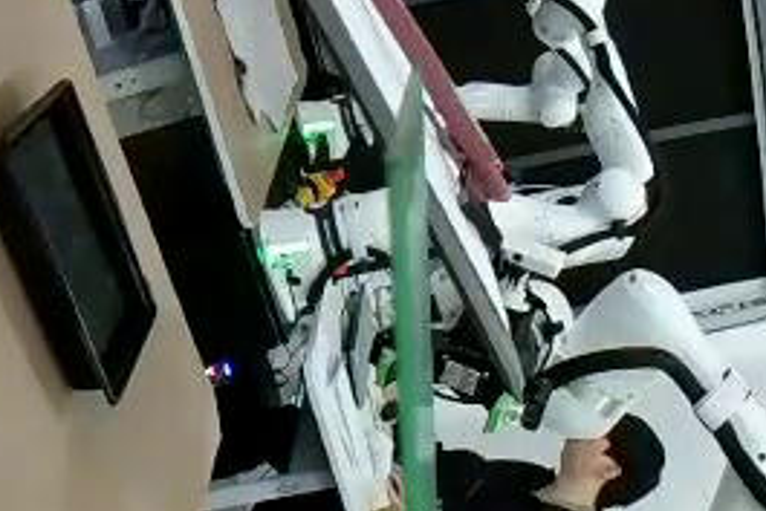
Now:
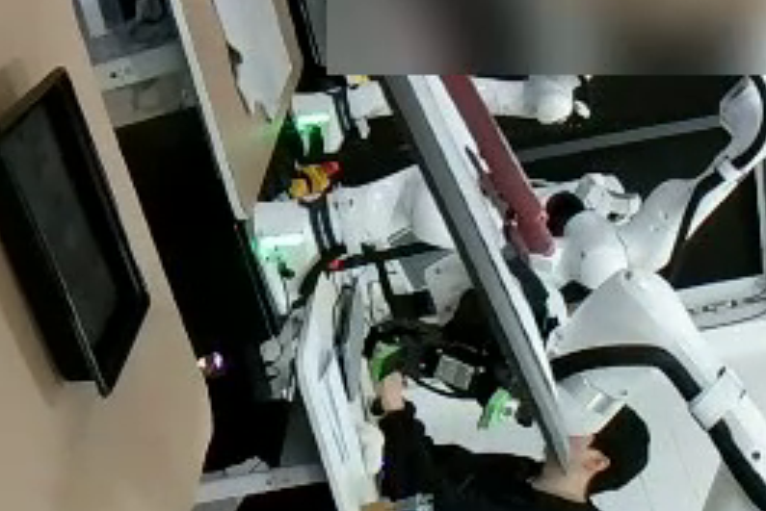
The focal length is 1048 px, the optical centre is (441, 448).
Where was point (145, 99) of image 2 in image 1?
[151, 109]
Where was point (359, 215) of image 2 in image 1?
[366, 220]
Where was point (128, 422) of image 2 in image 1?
[136, 431]
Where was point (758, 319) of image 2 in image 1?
out of view
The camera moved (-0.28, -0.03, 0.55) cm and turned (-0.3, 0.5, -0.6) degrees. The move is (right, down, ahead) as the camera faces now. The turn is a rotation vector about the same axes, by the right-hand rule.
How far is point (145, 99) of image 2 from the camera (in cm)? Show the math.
Match in image 1: (151, 109)
Lens distortion: too large to triangulate
Estimated depth: about 175.9 cm
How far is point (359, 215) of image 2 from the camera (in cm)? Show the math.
Match in image 1: (366, 220)
Lens distortion: small
Corrected for the turn = (366, 220) rotated by (0.3, -0.5, 0.6) degrees = (359, 213)
Disparity in y = 213 - 215 = -2 px, too small to triangulate
Estimated depth: about 187.7 cm
